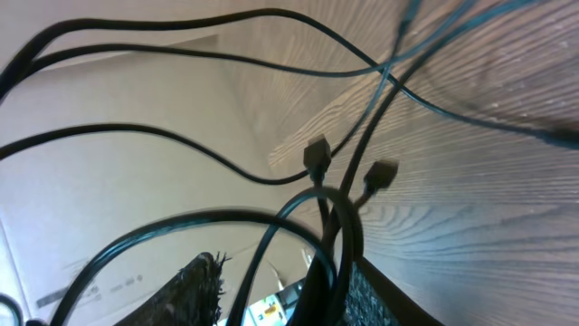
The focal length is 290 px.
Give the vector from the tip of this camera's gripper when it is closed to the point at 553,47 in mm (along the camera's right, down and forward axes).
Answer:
(156, -101, 76)

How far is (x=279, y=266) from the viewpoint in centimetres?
87.3

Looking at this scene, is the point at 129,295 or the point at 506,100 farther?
the point at 129,295

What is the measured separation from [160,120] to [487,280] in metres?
0.83

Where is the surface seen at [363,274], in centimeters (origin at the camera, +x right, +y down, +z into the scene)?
(2.1, 3.1, 7.9)

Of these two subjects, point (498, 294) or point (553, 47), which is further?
point (498, 294)

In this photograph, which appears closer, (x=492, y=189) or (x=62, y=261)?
(x=492, y=189)

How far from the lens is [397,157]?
336 millimetres

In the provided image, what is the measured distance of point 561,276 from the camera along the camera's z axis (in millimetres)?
219

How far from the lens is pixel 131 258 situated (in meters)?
0.78

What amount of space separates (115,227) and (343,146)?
0.67 m

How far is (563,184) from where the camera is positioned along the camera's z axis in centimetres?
19.3

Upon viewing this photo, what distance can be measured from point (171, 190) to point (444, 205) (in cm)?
72.3

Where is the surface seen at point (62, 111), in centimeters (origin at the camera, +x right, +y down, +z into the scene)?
(-61.3, -13.5, 79.4)

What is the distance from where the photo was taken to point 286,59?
499 mm

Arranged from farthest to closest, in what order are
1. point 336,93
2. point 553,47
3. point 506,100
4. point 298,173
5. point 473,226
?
point 298,173
point 336,93
point 473,226
point 506,100
point 553,47

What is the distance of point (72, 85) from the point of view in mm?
809

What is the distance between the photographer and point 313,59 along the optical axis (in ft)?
1.37

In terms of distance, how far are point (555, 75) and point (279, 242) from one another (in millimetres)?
791

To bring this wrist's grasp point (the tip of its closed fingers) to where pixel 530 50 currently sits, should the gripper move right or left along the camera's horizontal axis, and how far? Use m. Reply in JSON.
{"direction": "right", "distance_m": 0.152}

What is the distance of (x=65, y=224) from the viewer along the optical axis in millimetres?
752

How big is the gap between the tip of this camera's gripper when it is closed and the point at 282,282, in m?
0.84

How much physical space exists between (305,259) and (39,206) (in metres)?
0.73

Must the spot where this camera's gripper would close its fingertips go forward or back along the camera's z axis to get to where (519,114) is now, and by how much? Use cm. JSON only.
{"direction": "forward", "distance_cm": 10.6}

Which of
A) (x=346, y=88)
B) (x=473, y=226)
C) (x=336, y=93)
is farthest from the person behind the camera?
(x=336, y=93)

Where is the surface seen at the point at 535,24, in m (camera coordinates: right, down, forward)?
(0.148, -0.082, 0.174)

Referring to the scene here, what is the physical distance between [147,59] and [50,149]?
35.9 centimetres
